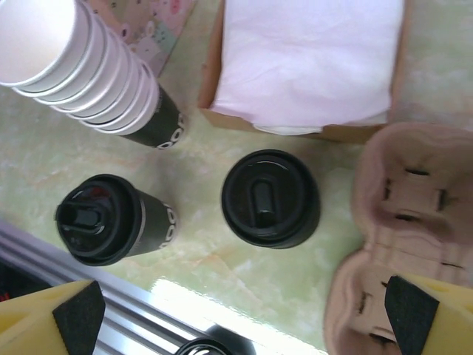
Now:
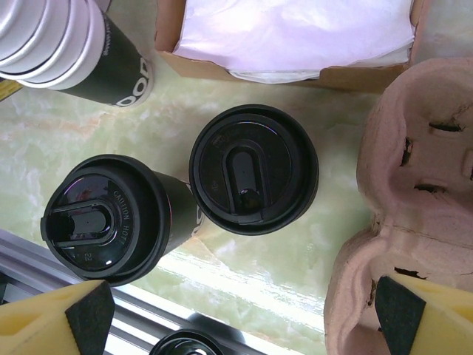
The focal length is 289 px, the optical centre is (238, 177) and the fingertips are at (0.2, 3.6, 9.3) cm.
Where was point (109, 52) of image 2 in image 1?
[159, 110]
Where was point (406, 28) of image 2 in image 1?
[385, 99]
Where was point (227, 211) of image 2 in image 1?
[249, 225]
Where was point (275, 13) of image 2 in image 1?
[289, 85]
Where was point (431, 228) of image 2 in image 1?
[403, 245]
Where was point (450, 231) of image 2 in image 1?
[418, 247]
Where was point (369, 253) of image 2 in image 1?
[357, 263]
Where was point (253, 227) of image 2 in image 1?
[267, 241]
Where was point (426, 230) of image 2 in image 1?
[399, 246]
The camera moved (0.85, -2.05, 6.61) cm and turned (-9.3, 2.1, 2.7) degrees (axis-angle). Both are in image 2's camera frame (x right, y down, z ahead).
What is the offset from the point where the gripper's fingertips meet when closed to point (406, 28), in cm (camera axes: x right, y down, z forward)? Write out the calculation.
Match in image 1: (385, 99)
Lens distortion: small
Without the rotation = (385, 99) rotated by (9.3, -2.1, -2.7) degrees = (375, 41)
Parallax in x = 375 - 406 = -31 px
Pixels from centre = 375 - 238 = 137 px
Depth = (focal length · move right - pixels from centre · move ahead) / parallax = (289 · 0.85 - 137 · 6.61) / (-31) = (245.65 - 905.57) / (-31) = -659.92 / (-31) = 21.3 cm
Right of the camera ≈ 12.5 cm
Down from the camera ≈ -11.2 cm
From the fingertips = (right, down, depth) - fingertips = (12.5, -11.2, 21.3) - (0.2, 3.6, 9.3) = (12.3, -14.8, 12.0) cm
Between the fingers? no
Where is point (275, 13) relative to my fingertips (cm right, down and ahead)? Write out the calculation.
Match in image 1: (289, 85)
Lens distortion: small, but there's too little parallax to triangulate reliably
Depth ≈ 24.9 cm
Right of the camera ≈ 3.2 cm
Down from the camera ≈ -14.3 cm
From the fingertips = (right, down, depth) - fingertips = (3.2, -14.3, 24.9) - (0.2, 3.6, 9.3) = (3.0, -17.9, 15.6) cm
Between the fingers? no
